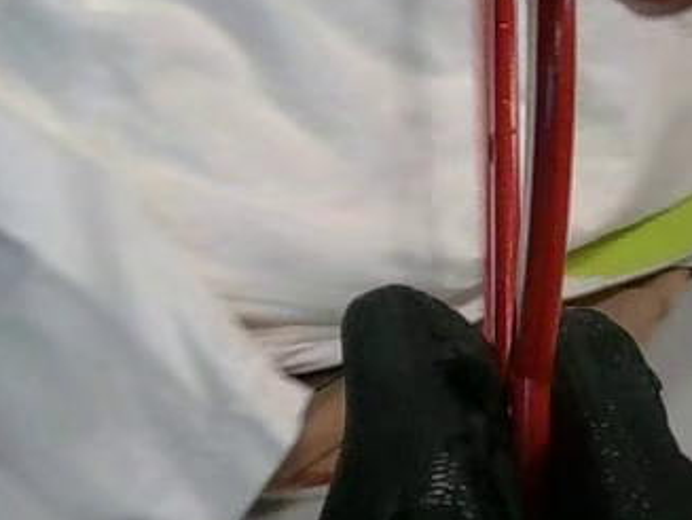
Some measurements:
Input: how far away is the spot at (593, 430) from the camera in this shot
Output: 67 millimeters
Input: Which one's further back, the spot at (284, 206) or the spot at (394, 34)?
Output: The spot at (394, 34)
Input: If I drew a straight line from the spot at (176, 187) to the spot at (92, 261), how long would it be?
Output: 36 millimeters
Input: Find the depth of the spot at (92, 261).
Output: 211 millimeters
